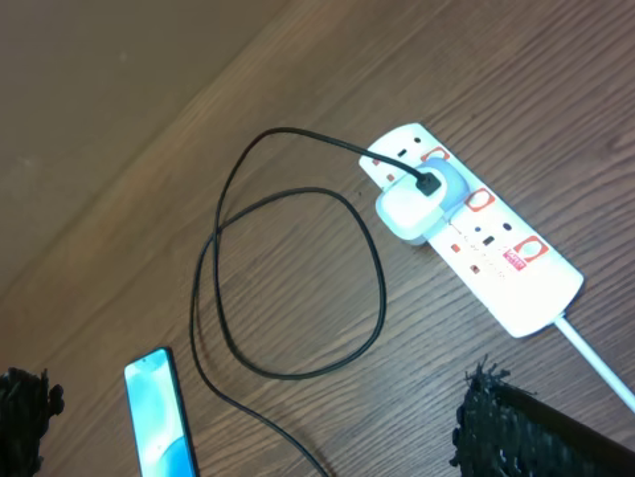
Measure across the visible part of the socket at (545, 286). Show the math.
Actual size ~ 6.4 cm
Endpoints: (505, 327), (568, 264)
Apparent size = sqrt((568 - 505)**2 + (327 - 264)**2) = 89 px
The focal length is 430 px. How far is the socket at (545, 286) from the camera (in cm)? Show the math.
Depth = focal length * actual size / apparent size = 430 * 6.4 / 89 = 30.9 cm
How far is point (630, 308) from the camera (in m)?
0.305
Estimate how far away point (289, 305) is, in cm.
44.5
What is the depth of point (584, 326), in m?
0.315
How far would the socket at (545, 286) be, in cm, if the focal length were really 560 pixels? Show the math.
Depth = focal length * actual size / apparent size = 560 * 6.4 / 89 = 40.3 cm
